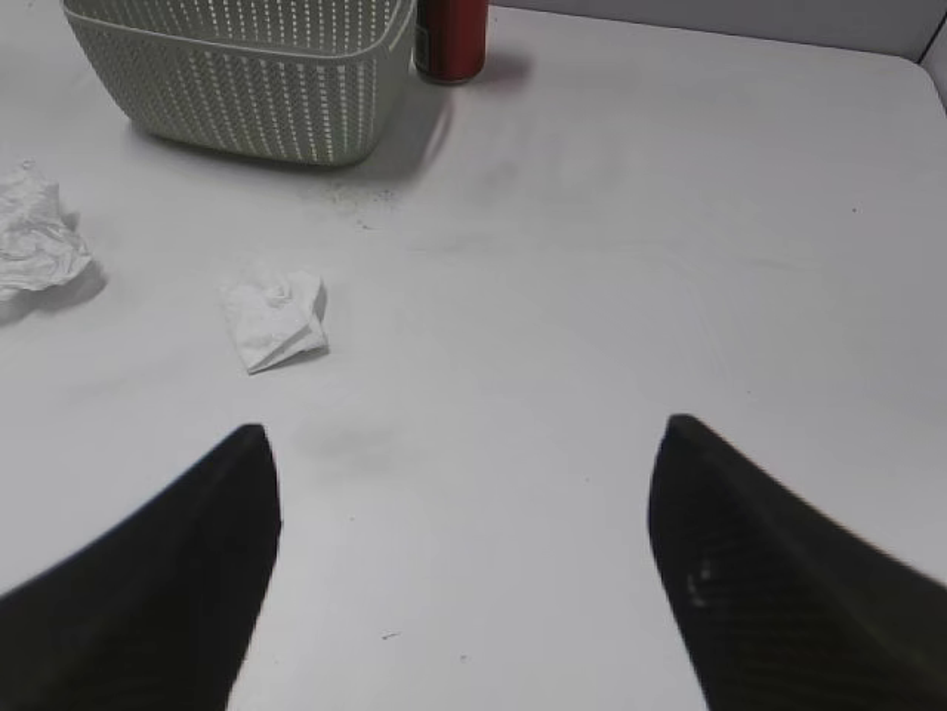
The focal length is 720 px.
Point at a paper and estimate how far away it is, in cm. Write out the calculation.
Position in the image: (271, 307)
Edges: (230, 330), (319, 297)
Span in pixels = √((319 - 230)² + (330 - 297)²) = 95 px
Actual span ≈ 5.0 cm
Depth = focal length × actual span / span in pixels = 720 × 5.0 / 95 = 37.9 cm
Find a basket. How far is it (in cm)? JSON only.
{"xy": [281, 80], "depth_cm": 40.8}
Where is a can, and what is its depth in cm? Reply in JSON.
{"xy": [452, 25], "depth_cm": 48.6}
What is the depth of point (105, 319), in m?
0.40
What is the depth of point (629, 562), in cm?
31.8
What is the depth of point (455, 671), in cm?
29.1
